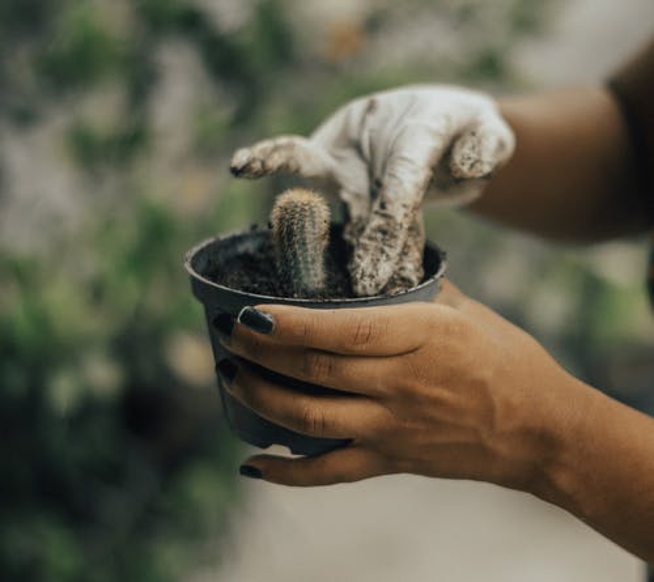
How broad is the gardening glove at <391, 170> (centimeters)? 9.5 cm.
